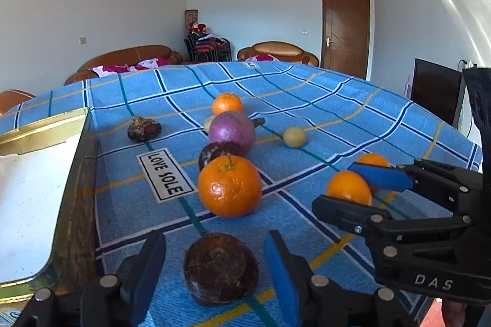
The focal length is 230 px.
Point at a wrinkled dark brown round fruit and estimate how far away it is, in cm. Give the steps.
Pixel: (220, 268)
Edges: (183, 274), (257, 261)
Span in pixels = sqrt((257 - 183)^2 + (274 - 261)^2) = 75 px
Real span ≈ 3.8 cm
Distance from the camera = focal length * real span / span in pixels = 230 * 3.8 / 75 = 11.7 cm
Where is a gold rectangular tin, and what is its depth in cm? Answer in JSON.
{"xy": [29, 284], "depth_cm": 7.0}
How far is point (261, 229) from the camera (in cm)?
16.3
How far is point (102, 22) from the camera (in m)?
2.339
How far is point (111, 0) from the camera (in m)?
2.294
